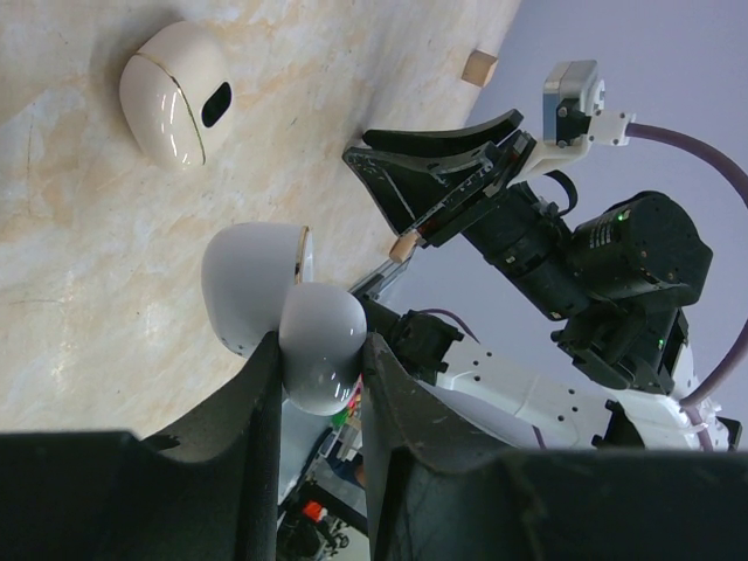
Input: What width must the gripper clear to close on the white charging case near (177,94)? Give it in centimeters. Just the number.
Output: 4.1
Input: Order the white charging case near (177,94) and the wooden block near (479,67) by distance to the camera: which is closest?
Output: white charging case
